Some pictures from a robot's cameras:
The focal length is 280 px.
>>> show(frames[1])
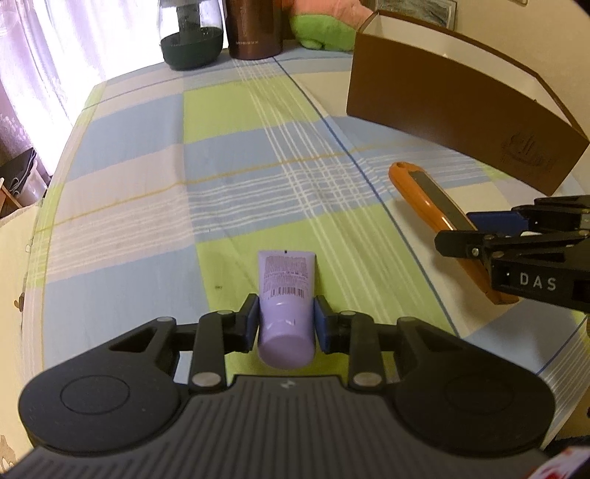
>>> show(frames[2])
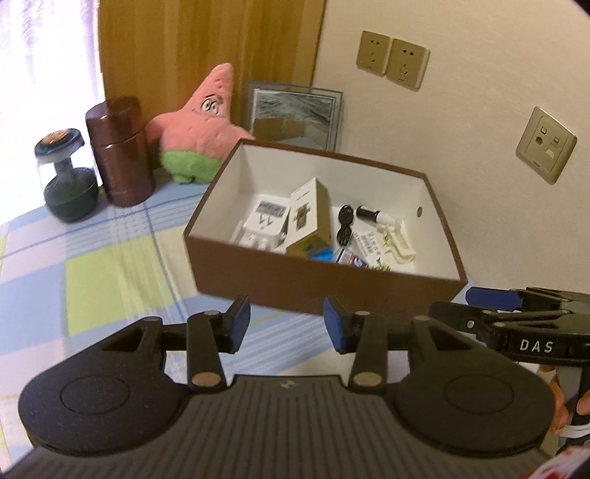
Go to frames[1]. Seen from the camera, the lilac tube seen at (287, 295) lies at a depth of 14.5 centimeters.
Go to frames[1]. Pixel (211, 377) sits 6.2 centimeters from the camera.
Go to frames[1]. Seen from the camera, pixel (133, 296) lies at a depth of 19.6 centimeters.
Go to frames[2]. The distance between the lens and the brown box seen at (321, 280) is 30.1 centimeters.
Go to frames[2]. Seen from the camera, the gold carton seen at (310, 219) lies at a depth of 40.8 centimeters.
